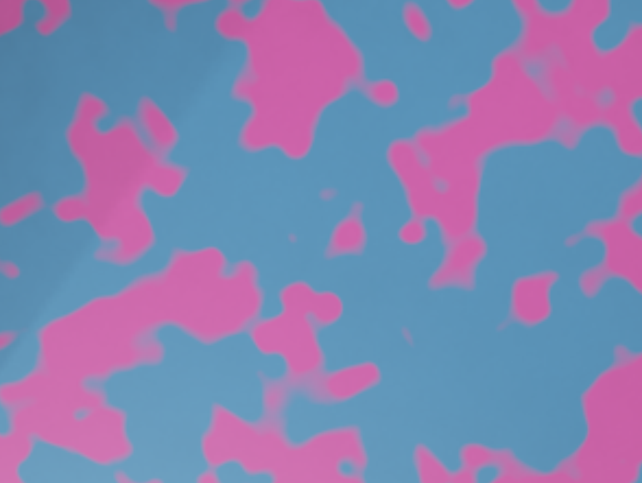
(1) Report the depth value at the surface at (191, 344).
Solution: 11.9 cm.
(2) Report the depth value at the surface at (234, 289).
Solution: 11.7 cm.
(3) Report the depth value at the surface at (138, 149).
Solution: 11.3 cm.
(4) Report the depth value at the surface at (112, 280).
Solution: 11.6 cm.
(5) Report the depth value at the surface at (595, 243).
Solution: 11.8 cm.
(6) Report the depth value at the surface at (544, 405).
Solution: 12.2 cm.
